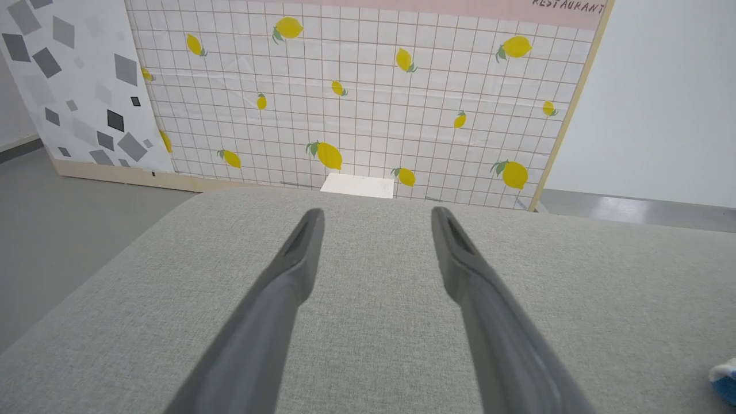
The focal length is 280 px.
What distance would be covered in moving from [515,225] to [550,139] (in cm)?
58.2

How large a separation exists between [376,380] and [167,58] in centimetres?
98.2

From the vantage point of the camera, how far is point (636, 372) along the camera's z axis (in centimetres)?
19.2

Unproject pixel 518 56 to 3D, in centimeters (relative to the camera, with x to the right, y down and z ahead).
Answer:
(38.4, -35.5, 70.1)

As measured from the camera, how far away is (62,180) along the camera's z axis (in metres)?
1.086

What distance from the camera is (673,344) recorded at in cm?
21.1

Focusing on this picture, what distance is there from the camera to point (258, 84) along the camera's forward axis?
2.627 feet

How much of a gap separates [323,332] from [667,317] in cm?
30.2

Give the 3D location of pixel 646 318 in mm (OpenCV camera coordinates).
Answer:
(244, 108, 232)

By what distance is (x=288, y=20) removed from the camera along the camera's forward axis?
70.9 cm

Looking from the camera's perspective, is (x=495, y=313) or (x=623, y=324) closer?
(x=495, y=313)

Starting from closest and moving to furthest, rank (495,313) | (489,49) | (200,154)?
(495,313) < (489,49) < (200,154)

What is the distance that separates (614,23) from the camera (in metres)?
0.768

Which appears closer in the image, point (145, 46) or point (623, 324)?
point (623, 324)

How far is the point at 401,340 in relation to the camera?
21.0 cm

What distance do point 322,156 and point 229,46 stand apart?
390 millimetres

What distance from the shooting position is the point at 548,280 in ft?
0.880

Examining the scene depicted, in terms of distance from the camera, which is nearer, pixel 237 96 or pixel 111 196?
pixel 237 96

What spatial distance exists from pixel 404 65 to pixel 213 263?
66.9cm

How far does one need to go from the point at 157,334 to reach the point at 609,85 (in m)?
1.221

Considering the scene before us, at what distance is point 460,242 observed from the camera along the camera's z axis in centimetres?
9.0

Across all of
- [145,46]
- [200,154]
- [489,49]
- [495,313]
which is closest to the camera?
[495,313]

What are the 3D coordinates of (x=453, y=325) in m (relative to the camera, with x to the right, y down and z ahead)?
(0.069, 0.103, 0.221)
